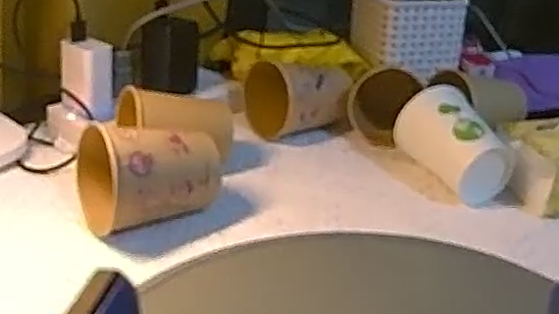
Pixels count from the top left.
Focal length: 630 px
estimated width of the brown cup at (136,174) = 5.9 centimetres
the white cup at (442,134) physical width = 5.6 centimetres
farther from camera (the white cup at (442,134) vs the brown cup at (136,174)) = the white cup
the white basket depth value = 61.8 centimetres
